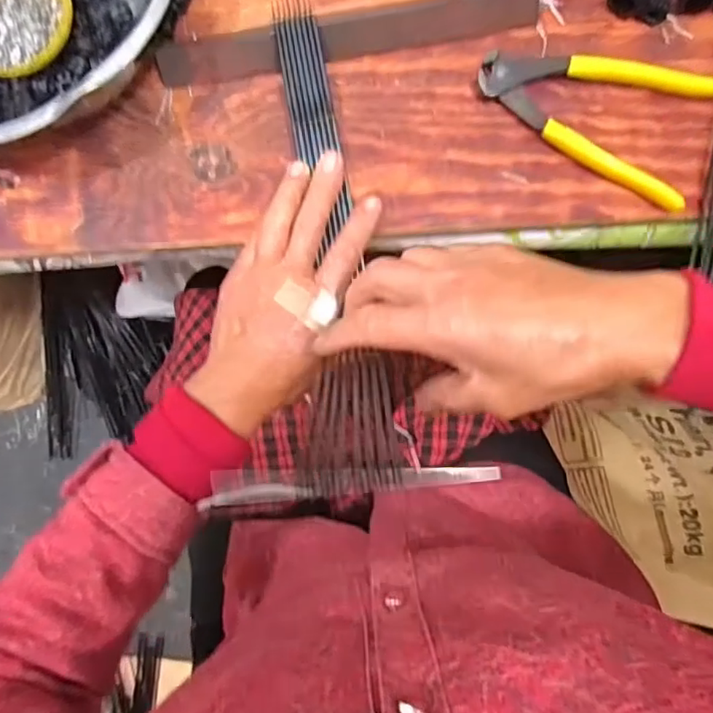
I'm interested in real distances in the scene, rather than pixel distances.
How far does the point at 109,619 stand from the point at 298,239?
24.7 centimetres

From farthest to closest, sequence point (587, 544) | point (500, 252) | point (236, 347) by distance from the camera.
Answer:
point (587, 544) → point (236, 347) → point (500, 252)

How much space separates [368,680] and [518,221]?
30.6 cm

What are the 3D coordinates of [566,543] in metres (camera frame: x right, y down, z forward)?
(0.171, 0.152, 0.487)

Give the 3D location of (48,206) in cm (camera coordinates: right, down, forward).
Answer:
(-21.9, -10.7, 39.9)

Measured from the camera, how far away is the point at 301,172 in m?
0.386

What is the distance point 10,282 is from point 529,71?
3.105 feet

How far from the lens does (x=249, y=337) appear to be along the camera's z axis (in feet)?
1.195

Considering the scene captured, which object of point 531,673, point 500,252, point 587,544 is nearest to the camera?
point 531,673

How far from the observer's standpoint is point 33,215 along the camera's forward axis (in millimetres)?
397

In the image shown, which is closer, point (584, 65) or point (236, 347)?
point (236, 347)

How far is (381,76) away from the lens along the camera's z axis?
410 mm

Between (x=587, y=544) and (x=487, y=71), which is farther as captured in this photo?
(x=587, y=544)

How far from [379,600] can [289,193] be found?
0.249 metres

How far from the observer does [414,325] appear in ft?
0.959

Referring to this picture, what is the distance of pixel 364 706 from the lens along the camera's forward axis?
0.226 m

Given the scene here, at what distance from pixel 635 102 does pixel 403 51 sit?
168 mm

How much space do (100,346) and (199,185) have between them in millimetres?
798

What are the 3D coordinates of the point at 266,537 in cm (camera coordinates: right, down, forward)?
(-7.9, 15.6, 50.4)

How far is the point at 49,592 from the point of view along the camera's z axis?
303 mm

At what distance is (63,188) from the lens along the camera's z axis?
40.0 cm

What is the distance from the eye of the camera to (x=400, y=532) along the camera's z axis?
418 mm

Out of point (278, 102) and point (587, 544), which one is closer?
point (278, 102)
